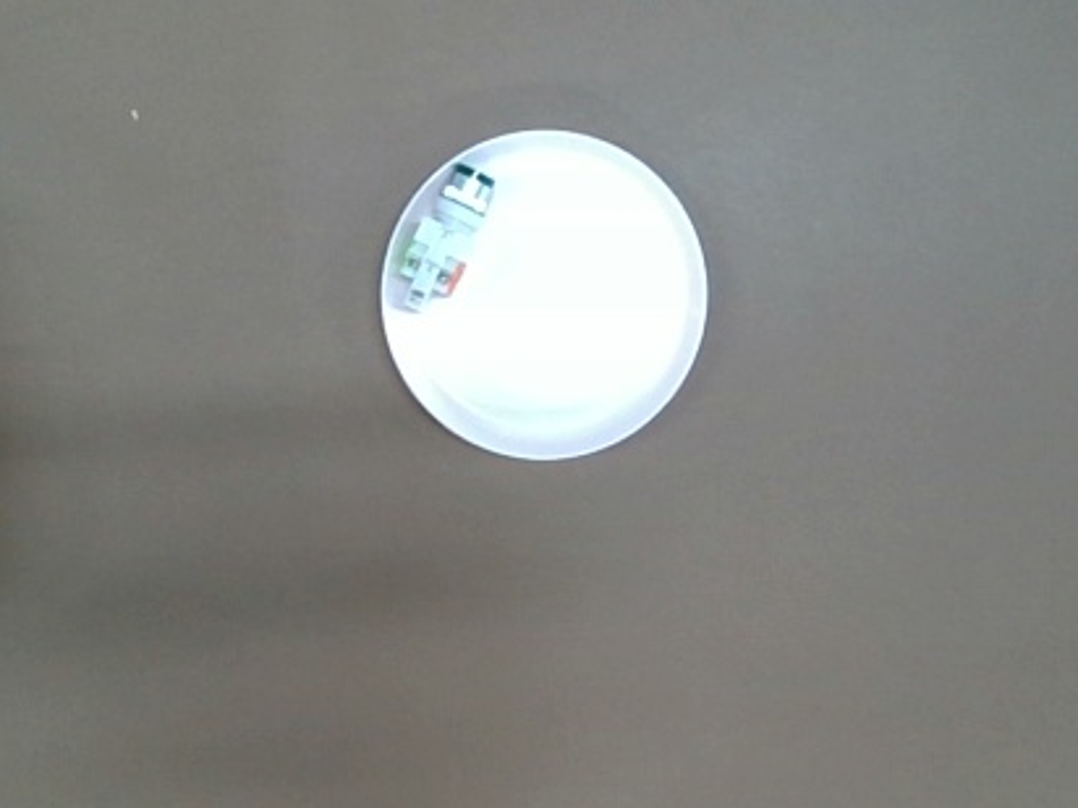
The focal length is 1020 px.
Relative to the camera, the plate located at column 563, row 343 sits at a depth of 59 centimetres.
The width across the plate located at column 563, row 343 works out to 18 centimetres.
